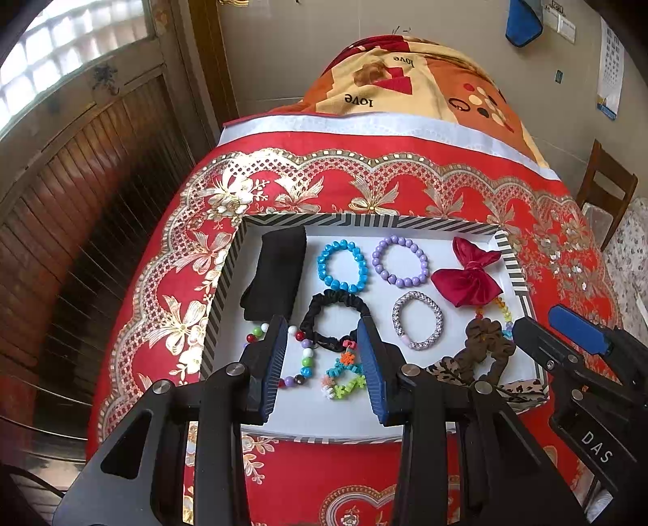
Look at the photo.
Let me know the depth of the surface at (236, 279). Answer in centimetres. About 25.5 centimetres.
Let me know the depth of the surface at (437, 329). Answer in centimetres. About 22.3 centimetres.
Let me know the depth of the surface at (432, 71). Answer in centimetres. About 41.4 centimetres.
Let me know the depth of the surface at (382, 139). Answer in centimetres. About 35.0 centimetres.
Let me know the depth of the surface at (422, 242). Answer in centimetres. About 28.8 centimetres.
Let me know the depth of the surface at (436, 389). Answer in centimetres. About 6.6 centimetres.
